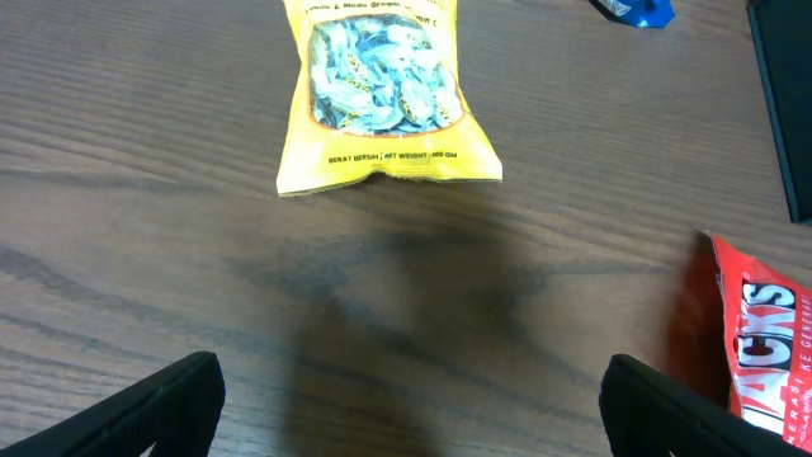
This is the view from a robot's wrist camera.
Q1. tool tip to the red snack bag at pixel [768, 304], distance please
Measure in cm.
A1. About 19.2 centimeters.

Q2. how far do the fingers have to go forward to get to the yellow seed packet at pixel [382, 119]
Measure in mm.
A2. Estimated 136 millimeters.

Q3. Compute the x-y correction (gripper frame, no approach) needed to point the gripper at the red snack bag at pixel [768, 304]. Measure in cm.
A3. Shift 16.7 centimeters right and 4.2 centimeters down.

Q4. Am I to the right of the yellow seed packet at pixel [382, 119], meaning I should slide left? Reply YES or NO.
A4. YES

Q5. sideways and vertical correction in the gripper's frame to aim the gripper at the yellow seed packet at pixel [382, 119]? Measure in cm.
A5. Go 1.3 centimeters left and 3.1 centimeters up.

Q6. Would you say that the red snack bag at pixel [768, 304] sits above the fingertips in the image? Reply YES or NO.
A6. YES.

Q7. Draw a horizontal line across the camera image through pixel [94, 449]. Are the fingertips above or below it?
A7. In the camera image, the fingertips are above pixel [94, 449].

